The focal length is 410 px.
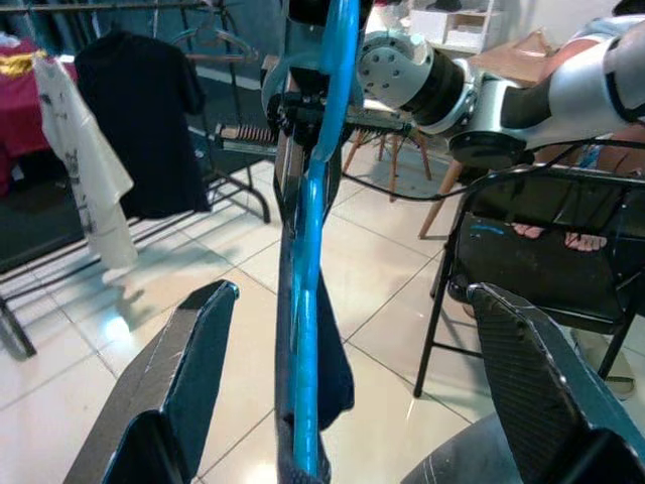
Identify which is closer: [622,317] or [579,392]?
[579,392]

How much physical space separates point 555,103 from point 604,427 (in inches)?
12.62

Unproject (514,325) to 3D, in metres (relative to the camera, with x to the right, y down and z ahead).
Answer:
(0.041, 0.019, 0.089)

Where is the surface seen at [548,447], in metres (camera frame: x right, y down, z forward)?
(0.039, 0.037, 0.072)

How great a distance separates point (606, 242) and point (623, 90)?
2.366 ft

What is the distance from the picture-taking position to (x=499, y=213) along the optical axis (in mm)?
910

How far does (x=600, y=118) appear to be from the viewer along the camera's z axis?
300 mm

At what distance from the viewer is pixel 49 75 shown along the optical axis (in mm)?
1067

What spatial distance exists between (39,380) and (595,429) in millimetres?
1410

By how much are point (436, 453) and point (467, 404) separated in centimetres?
66.4

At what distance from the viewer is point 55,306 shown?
1.390m

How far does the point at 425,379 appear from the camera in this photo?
1139 millimetres

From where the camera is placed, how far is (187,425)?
0.245 feet

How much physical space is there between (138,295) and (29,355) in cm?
34.9

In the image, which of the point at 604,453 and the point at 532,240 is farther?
the point at 532,240

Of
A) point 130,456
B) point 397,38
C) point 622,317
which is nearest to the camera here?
point 130,456

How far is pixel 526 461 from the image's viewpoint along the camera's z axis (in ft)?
0.257

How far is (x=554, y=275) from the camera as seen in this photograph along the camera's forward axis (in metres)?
0.925

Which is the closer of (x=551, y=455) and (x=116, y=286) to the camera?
(x=551, y=455)

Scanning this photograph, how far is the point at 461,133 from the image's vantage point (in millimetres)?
386

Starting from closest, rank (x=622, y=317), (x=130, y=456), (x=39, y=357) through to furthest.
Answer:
(x=130, y=456)
(x=622, y=317)
(x=39, y=357)

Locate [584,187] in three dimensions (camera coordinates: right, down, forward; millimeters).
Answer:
(542, -112, 852)

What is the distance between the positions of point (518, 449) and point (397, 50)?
32.2cm
